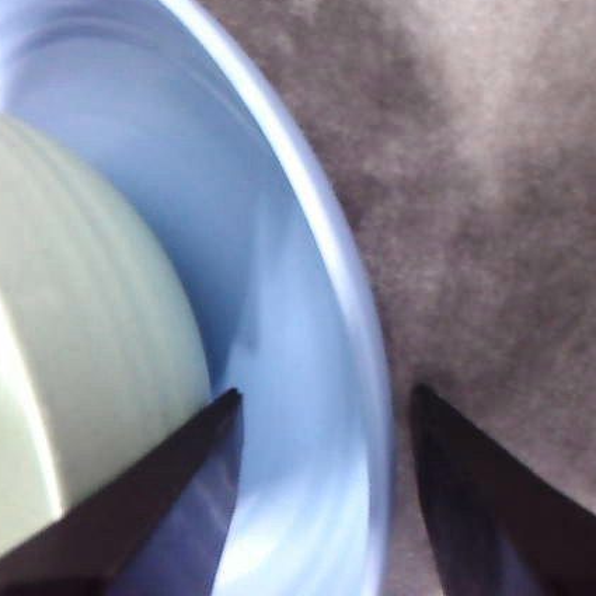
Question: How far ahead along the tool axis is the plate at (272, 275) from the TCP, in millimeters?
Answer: 14mm

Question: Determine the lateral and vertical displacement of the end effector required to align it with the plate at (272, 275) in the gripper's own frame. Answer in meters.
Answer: 0.012m left and 0.023m up

